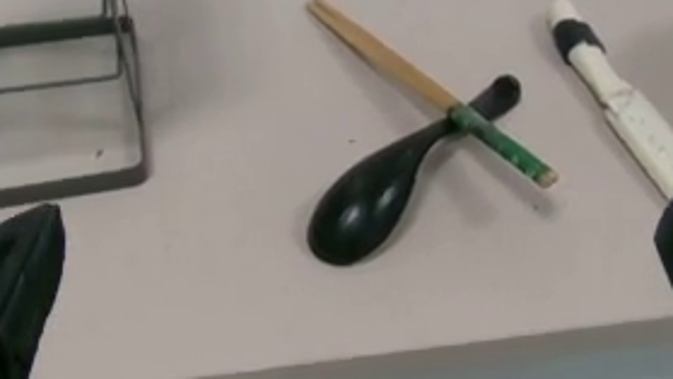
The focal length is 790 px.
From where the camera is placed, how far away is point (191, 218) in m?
0.376

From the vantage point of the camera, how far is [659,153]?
1.306ft

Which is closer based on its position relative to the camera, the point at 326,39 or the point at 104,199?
the point at 104,199

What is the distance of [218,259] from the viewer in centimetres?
35.6

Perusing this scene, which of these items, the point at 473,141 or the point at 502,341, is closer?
the point at 502,341

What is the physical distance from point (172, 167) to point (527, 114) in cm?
19.3

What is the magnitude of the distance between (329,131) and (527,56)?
0.139 m

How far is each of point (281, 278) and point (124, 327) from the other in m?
0.071

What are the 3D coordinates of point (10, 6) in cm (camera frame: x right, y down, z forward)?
(-22.4, -12.5, 54.6)

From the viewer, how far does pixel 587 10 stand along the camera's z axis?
1.731ft

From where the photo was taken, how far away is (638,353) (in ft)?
1.170

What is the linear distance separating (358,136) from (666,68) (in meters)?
0.192

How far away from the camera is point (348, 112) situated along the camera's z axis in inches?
17.41

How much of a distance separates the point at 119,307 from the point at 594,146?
0.253m

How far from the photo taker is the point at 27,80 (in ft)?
1.555

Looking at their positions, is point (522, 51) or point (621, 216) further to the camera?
point (522, 51)

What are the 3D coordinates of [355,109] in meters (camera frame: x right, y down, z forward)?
(0.010, -0.043, 0.442)

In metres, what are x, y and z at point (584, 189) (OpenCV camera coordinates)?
(0.120, 0.001, 0.389)

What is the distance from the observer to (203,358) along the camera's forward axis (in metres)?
0.311

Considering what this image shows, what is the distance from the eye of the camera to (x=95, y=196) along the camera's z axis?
15.36 inches

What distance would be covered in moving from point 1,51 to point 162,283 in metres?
0.245
